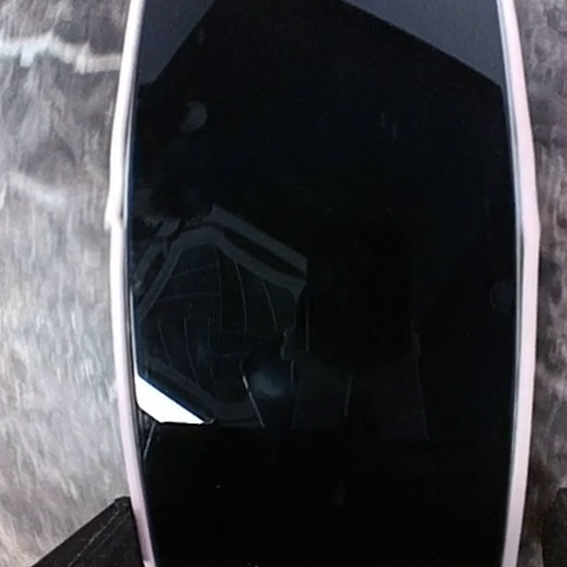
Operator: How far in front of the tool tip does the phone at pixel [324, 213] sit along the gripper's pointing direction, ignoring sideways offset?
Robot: approx. 2.2 cm
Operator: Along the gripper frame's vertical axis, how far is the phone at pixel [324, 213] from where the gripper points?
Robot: up 6.0 cm
